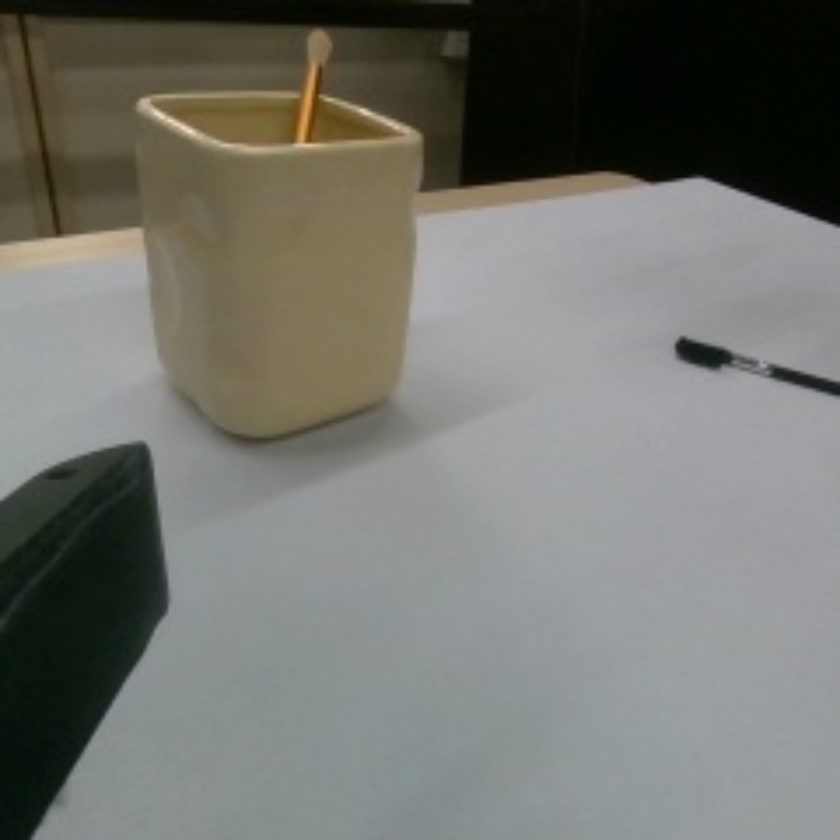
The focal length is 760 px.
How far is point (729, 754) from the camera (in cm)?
19.7
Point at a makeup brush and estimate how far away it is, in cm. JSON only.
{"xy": [316, 43], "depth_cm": 30.0}
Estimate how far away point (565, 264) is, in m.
0.487
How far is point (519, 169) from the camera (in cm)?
157.6
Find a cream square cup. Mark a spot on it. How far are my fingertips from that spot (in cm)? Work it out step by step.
Where the fingertips would meet: at (510, 470), depth ≈ 11.4 cm
Cream square cup: at (278, 218), depth ≈ 23.8 cm
Forward = object depth − fingertip depth = 23.8 − 11.4 = 12.4 cm
Right of the fingertips ≈ -6.2 cm
Down from the fingertips ≈ -7.1 cm
Straight-line distance = √(forward² + right² + down²) = √(12.4² + (-6.2)² + (-7.1)²) = 15.6 cm
